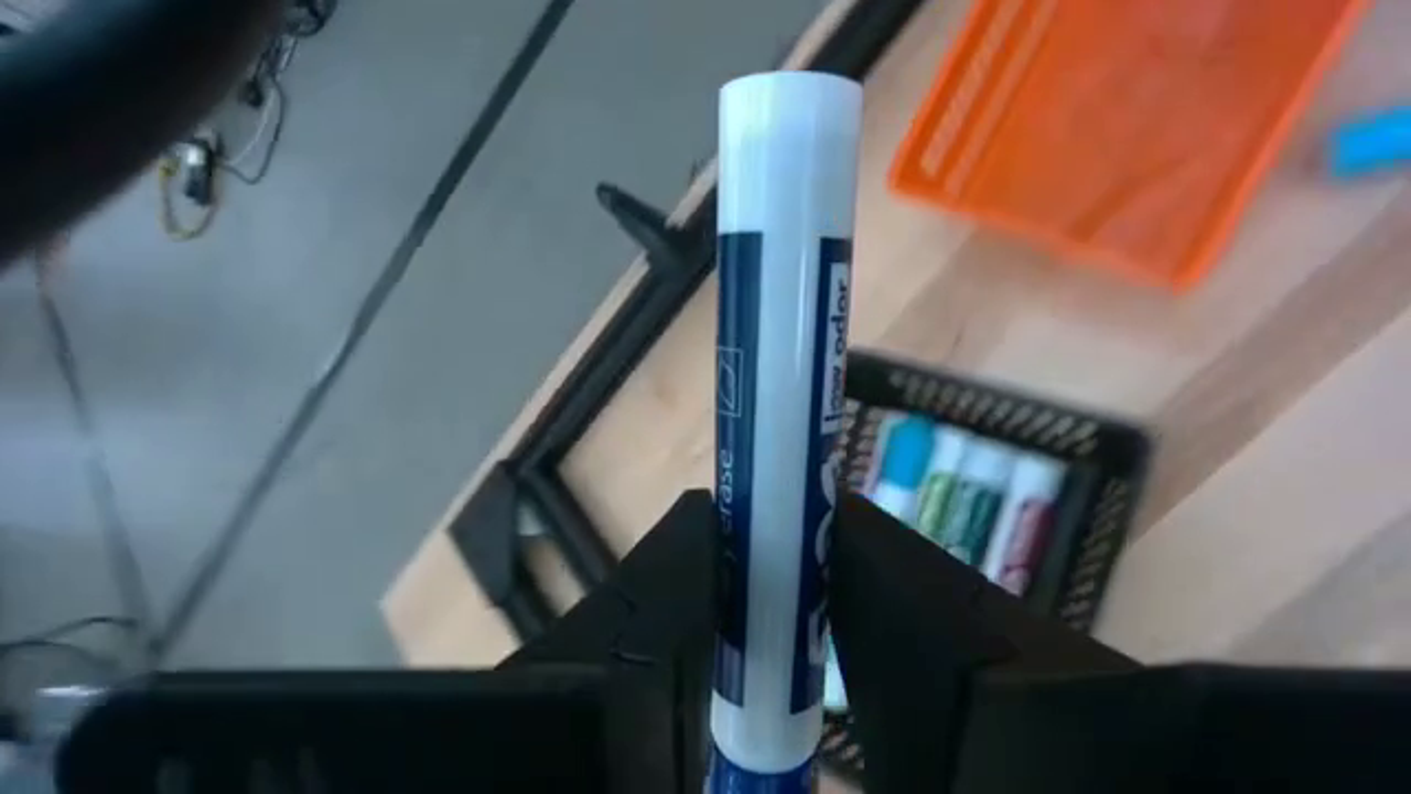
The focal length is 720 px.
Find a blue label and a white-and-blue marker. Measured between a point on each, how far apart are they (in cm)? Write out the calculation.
Blue label: at (737, 250), depth ≈ 8.8 cm
White-and-blue marker: at (790, 111), depth ≈ 8.3 cm
Gap in the image plane ≈ 1.6 cm
Depth gap = 8.8 - 8.3 = 0.5 cm
Distance = √(gap in the image plane² + depth gap²) = √(1.6² + 0.5²) = 1.7 cm
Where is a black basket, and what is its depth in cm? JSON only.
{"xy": [1085, 440], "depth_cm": 25.0}
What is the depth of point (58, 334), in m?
3.198
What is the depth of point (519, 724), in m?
0.036
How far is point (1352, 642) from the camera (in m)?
0.231
